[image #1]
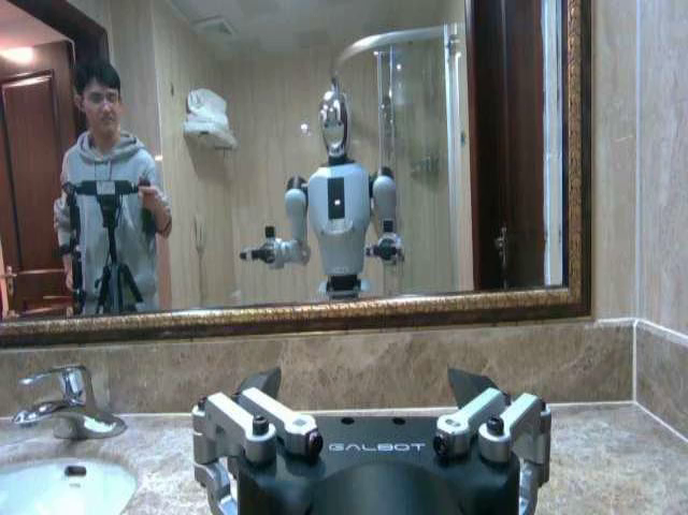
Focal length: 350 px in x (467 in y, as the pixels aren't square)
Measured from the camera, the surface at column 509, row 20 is 131 cm away.
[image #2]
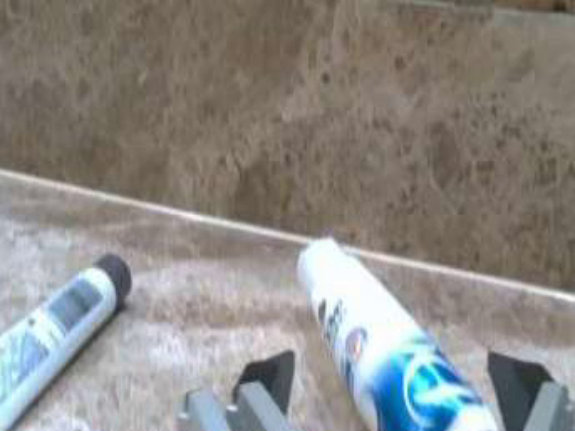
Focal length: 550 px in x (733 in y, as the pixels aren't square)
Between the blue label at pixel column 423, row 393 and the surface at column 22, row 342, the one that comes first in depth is the blue label at pixel column 423, row 393.
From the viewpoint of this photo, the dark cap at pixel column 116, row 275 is 31 cm away.
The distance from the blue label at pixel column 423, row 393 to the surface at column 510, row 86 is 16 cm.
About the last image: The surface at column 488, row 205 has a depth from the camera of 31 cm.
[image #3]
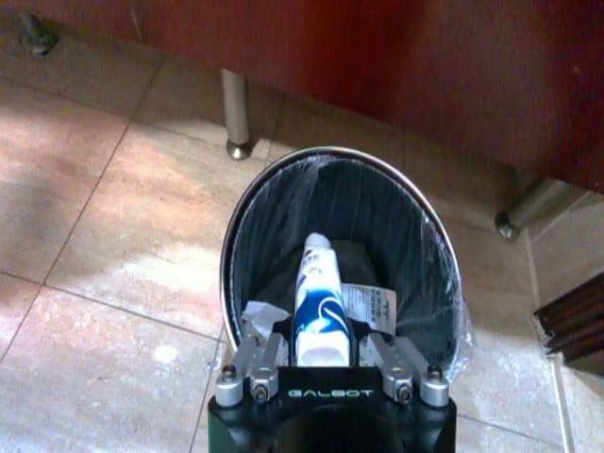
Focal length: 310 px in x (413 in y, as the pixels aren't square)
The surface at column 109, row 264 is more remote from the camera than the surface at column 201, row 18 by 11 cm.
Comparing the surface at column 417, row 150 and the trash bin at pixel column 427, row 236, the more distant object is the surface at column 417, row 150.
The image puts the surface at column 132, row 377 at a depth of 47 cm.
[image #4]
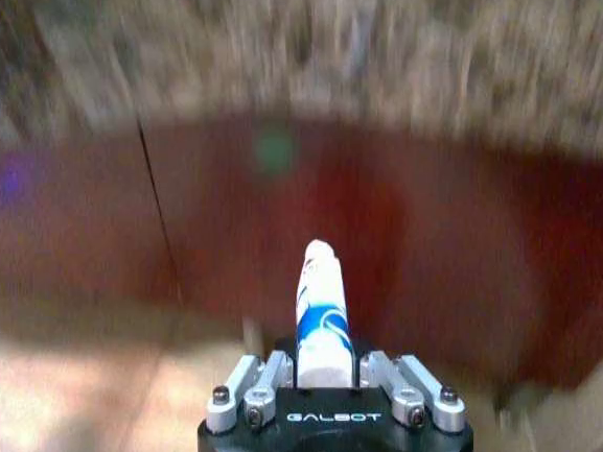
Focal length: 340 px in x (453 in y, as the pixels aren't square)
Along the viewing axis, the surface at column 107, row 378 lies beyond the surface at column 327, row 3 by 46 cm.
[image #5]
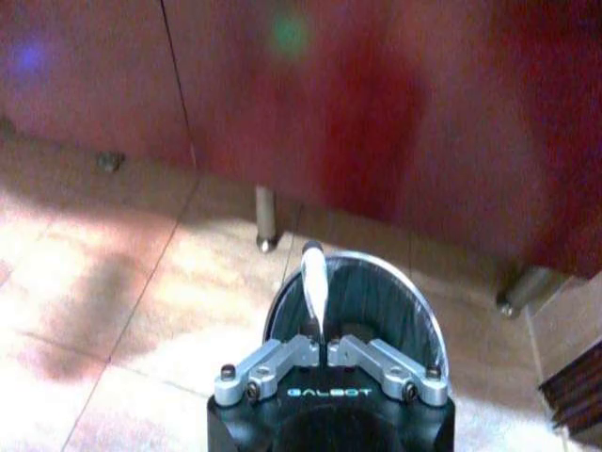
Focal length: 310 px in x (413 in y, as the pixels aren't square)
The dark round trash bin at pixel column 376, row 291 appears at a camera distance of 47 cm.
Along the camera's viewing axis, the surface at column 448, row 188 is 50 cm out.
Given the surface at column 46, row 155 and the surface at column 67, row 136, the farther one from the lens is the surface at column 46, row 155.
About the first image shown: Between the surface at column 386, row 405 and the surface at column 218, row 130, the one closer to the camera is the surface at column 386, row 405.
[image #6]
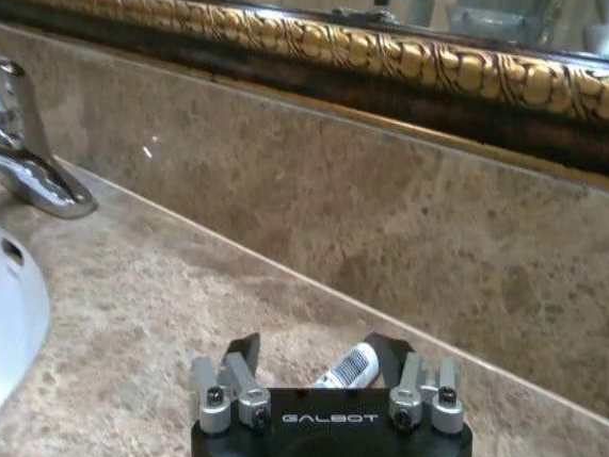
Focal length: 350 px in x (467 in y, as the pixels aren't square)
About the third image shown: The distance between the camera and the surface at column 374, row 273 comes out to 43 cm.
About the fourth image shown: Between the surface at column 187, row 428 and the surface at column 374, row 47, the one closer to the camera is the surface at column 374, row 47.
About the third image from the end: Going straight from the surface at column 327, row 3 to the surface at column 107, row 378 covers 79 cm.
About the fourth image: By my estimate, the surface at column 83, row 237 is 62 cm from the camera.
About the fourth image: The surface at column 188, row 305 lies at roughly 67 cm from the camera.
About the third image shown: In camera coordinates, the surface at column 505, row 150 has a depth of 46 cm.
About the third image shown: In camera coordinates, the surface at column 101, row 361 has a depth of 47 cm.
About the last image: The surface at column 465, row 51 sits 23 cm from the camera.
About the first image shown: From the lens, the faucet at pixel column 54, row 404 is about 67 cm away.
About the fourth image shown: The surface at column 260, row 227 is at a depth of 54 cm.
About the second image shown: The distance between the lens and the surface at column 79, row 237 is 38 cm.
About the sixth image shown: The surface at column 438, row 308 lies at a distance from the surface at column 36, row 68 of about 55 cm.
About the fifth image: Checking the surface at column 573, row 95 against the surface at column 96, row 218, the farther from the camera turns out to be the surface at column 96, row 218.
